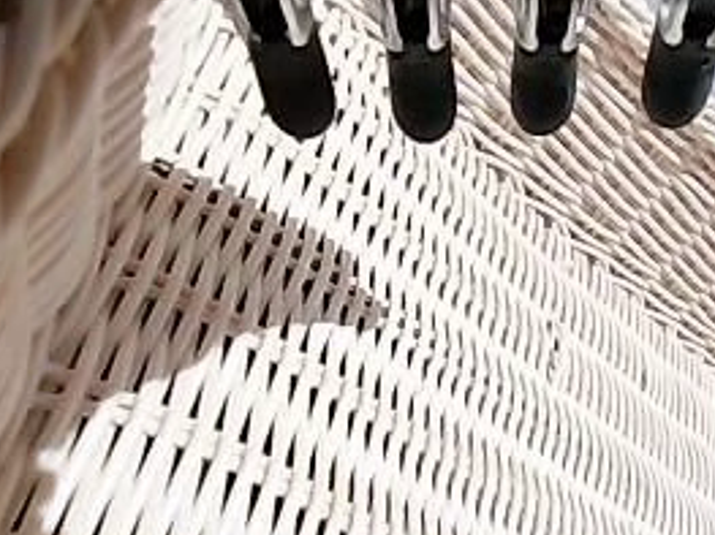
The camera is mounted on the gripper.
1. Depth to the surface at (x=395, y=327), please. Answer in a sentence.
The surface at (x=395, y=327) sits 0.223 m from the camera.
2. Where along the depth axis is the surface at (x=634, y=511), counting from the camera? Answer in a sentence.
Measured from the camera, the surface at (x=634, y=511) is 0.252 m away.
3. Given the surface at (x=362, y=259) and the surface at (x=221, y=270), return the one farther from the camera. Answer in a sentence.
Looking at the surface at (x=362, y=259) and the surface at (x=221, y=270), the one further back is the surface at (x=362, y=259).
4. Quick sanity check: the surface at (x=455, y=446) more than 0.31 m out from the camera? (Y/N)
N
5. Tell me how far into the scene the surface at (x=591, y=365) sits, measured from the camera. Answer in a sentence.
The camera sees the surface at (x=591, y=365) at a depth of 0.269 m.
